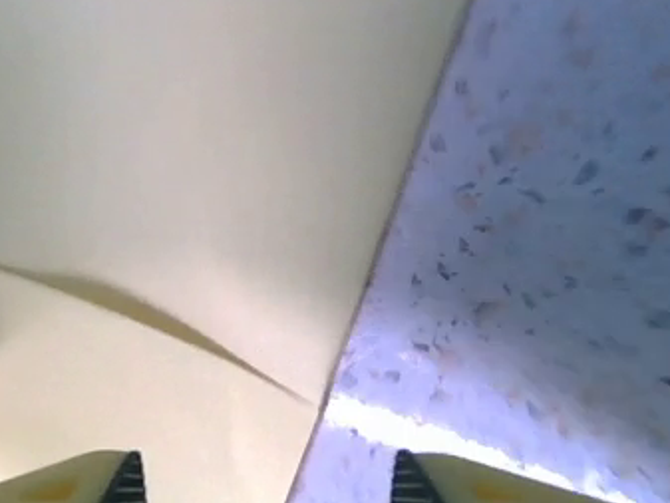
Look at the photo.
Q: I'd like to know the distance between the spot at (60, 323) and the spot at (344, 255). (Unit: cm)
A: 6 cm
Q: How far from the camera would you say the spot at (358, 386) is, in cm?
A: 13 cm
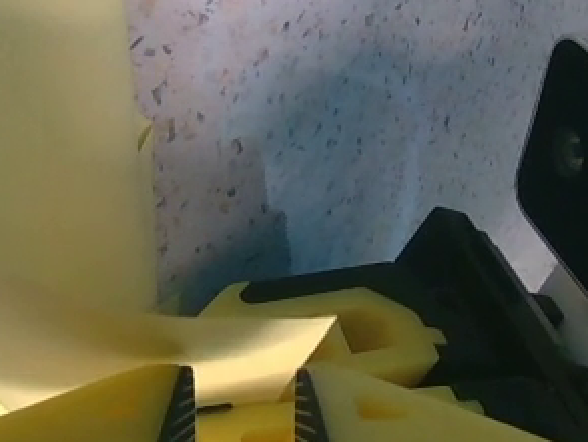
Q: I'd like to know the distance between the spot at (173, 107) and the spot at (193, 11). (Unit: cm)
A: 2 cm
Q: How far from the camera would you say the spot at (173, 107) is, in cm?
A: 14 cm
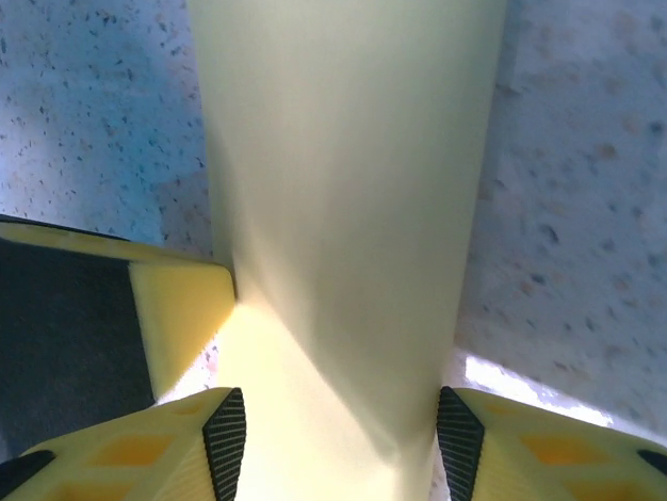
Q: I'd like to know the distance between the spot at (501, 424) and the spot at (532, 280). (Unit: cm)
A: 4 cm
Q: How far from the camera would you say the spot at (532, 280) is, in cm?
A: 10 cm
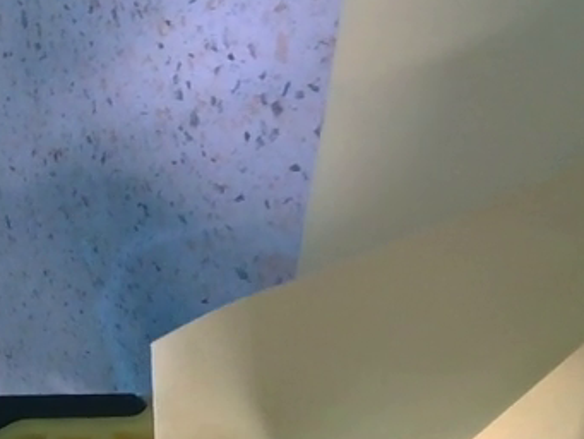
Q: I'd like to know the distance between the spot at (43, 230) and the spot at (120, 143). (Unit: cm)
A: 7 cm
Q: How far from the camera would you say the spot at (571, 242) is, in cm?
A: 8 cm
